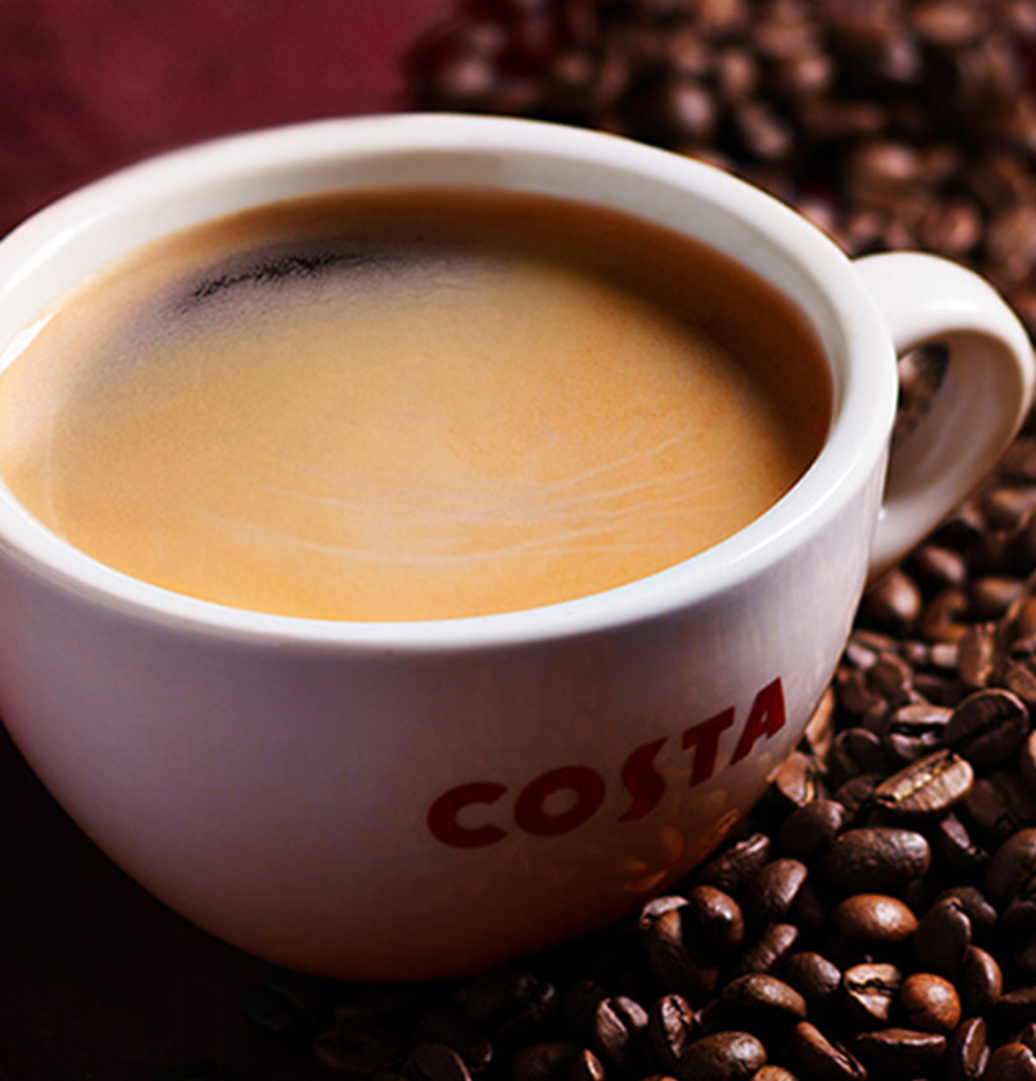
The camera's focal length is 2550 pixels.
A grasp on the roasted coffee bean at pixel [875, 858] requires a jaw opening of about 0.007 m.
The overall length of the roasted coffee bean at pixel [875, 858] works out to 0.013 m.
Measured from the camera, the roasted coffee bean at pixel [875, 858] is 0.292 m away.
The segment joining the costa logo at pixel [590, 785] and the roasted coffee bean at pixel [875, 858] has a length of 0.049 m.
